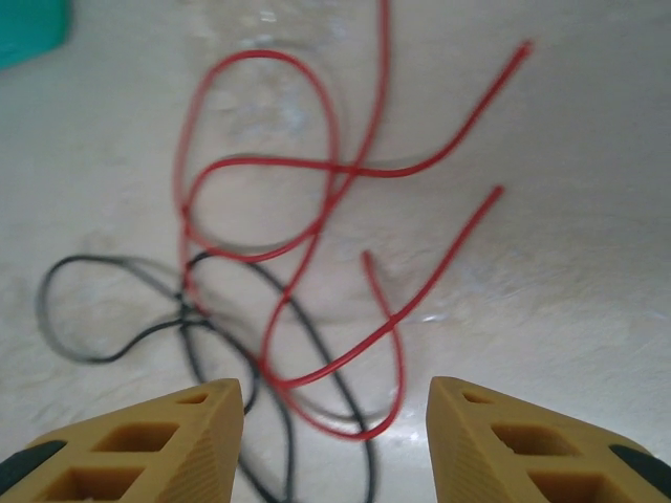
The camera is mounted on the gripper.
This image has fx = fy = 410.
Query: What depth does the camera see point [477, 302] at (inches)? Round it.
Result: 6in
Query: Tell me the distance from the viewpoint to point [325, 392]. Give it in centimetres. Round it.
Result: 19cm
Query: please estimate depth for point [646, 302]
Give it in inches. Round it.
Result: 6in
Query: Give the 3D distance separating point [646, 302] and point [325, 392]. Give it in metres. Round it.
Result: 0.13m
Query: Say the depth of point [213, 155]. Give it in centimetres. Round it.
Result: 21cm
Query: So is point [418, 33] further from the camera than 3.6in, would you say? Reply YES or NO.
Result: YES
